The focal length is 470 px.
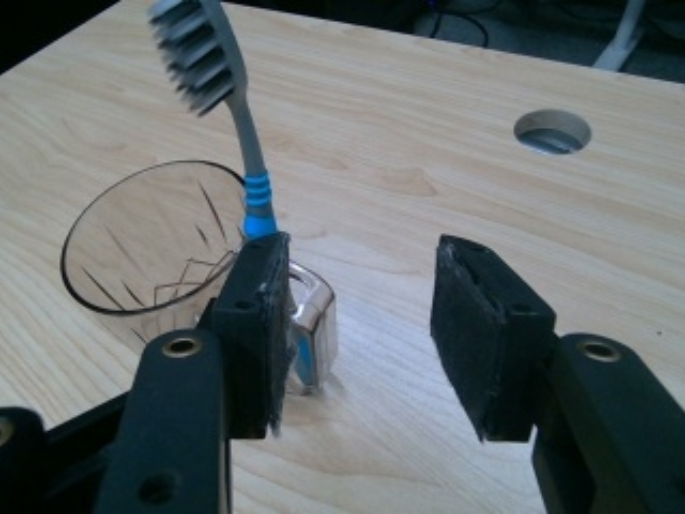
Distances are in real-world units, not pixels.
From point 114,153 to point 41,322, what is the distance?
0.16 m

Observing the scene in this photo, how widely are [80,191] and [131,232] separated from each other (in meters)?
0.19

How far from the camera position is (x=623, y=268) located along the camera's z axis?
25.6cm

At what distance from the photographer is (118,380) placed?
251mm

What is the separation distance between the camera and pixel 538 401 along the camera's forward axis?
0.253 feet

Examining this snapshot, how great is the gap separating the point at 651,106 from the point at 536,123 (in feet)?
0.25

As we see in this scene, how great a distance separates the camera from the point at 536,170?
1.012 ft

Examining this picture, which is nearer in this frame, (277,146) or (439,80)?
(277,146)

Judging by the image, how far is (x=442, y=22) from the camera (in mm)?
1618

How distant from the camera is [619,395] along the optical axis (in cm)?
6.2

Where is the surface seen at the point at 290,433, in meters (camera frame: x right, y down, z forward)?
(-0.025, 0.085, 0.222)

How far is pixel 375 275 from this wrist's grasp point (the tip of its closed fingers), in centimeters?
16.1

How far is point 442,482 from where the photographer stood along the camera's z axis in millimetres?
202

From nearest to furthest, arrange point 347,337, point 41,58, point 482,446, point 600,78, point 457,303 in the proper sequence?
point 457,303 < point 482,446 < point 347,337 < point 600,78 < point 41,58

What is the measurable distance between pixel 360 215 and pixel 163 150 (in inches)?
7.12

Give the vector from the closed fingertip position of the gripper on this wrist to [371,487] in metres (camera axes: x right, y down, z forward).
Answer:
(0.008, 0.094, 0.091)

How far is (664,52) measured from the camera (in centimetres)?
138.3

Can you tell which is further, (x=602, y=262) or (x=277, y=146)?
(x=277, y=146)

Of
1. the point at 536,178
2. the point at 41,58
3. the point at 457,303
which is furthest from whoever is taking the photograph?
the point at 41,58

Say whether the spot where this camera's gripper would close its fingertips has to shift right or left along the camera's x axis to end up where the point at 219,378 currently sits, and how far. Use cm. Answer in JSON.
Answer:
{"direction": "left", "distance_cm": 2.1}

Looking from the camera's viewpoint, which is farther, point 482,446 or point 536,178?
point 536,178

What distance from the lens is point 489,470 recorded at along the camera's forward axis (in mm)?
203

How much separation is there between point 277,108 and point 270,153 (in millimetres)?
58

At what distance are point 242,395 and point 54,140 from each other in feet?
1.39

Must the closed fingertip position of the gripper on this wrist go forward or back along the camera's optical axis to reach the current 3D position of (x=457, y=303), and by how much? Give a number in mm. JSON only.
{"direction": "back", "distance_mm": 20}

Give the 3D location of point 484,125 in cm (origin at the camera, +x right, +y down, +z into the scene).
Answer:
(10.3, -9.6, 34.1)

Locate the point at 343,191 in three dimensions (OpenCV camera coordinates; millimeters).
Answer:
(0, -44, 318)
